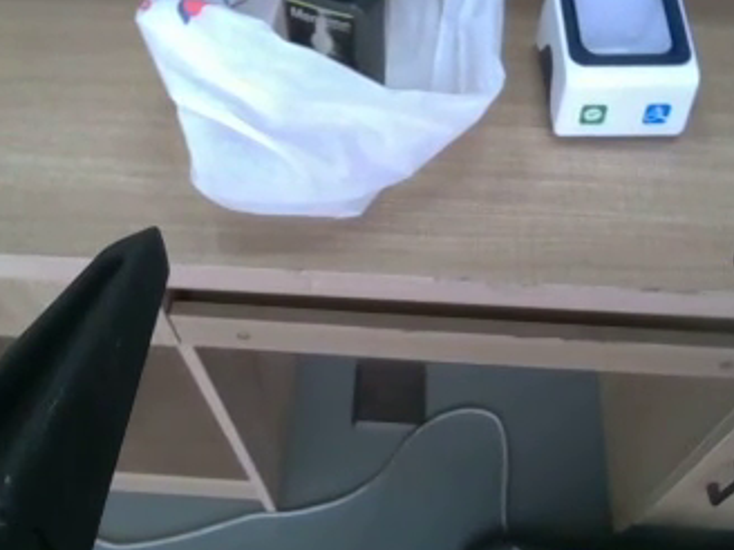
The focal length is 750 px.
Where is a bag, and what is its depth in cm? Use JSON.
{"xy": [307, 135], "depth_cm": 45.4}
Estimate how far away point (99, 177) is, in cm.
52.5
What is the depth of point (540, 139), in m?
0.544
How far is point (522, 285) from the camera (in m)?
0.476
